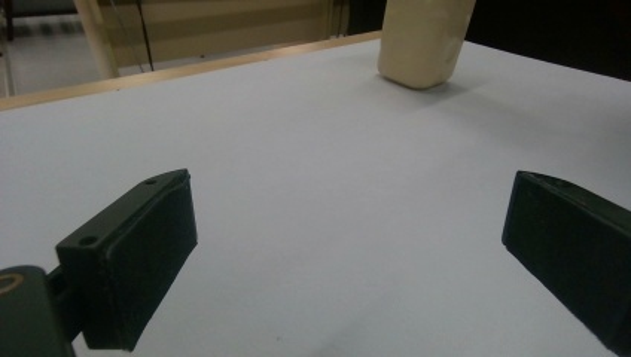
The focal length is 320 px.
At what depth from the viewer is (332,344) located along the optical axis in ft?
0.508

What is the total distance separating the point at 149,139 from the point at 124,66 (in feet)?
4.516

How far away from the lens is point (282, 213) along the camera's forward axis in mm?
223

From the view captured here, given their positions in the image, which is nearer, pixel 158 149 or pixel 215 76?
pixel 158 149

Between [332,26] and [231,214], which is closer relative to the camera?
[231,214]

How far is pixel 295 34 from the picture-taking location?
181.6cm

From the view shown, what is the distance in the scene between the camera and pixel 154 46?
141.6 cm

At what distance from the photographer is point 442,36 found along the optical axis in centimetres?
36.6

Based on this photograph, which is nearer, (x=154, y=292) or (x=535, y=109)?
(x=154, y=292)

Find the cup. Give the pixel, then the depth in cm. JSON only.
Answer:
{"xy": [420, 40], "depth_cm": 37.4}

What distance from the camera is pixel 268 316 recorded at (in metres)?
0.164

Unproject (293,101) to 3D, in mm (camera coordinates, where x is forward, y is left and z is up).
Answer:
(365, 25, 87)

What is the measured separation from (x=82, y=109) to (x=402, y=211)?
1.060ft

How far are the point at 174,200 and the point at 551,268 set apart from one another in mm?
98

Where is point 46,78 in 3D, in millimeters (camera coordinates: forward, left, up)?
(2038, 1710, 641)

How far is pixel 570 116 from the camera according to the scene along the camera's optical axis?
375 mm

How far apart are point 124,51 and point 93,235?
1608 mm

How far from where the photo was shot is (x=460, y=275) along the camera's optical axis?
0.190m
